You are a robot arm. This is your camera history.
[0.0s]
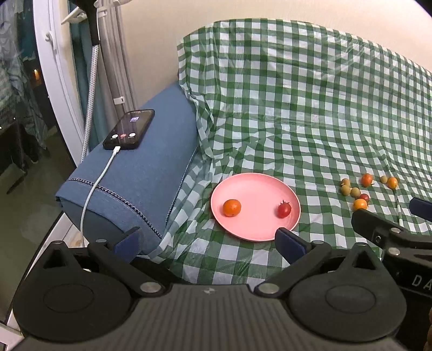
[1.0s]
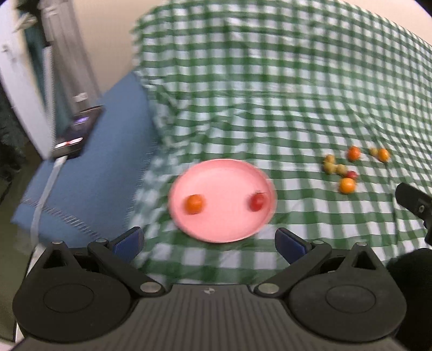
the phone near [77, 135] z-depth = 0.305 metres
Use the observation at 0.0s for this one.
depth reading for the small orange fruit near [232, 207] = 0.405 metres
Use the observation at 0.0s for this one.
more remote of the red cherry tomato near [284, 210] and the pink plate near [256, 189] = the pink plate
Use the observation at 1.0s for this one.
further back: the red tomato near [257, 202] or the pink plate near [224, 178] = the pink plate
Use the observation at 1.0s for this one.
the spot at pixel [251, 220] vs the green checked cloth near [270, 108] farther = the green checked cloth near [270, 108]
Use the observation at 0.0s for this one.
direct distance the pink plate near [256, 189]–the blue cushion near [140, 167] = 0.278 metres
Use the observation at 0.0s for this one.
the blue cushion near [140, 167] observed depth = 0.331 metres
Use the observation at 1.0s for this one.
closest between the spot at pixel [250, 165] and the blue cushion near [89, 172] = the blue cushion near [89, 172]
